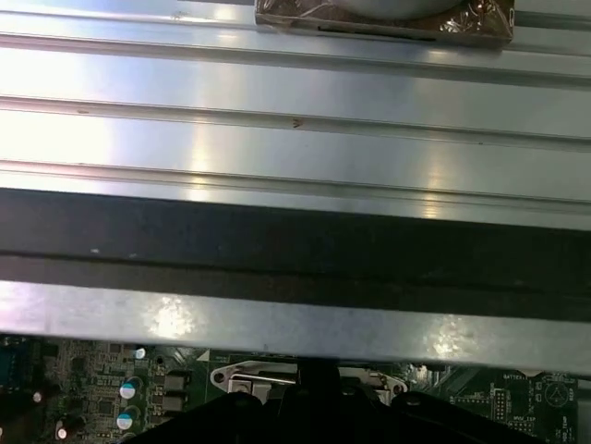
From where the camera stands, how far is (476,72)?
0.230 metres

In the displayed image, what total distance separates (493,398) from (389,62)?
201mm

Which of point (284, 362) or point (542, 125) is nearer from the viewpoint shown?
point (284, 362)

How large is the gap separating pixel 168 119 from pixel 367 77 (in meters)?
0.128

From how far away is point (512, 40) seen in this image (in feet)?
0.751

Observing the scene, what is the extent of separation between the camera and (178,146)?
0.747ft

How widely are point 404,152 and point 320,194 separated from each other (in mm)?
59

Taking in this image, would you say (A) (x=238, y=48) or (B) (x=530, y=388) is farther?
(A) (x=238, y=48)

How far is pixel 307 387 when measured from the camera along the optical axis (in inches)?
4.76

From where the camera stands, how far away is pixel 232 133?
22.9cm

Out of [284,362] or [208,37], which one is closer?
[284,362]

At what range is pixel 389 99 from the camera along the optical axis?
0.228 m

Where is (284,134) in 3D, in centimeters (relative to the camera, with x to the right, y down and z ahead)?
(-0.5, -5.7, 23.0)

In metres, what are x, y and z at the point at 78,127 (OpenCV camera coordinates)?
(-0.134, -0.061, 0.226)

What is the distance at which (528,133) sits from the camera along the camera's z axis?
22.8 cm

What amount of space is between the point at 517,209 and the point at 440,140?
6.6 centimetres

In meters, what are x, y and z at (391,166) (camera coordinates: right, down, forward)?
(0.061, -0.037, 0.230)

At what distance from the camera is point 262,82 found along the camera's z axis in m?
0.227

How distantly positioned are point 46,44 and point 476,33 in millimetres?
265

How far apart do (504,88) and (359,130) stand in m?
0.095

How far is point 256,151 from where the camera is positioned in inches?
9.02
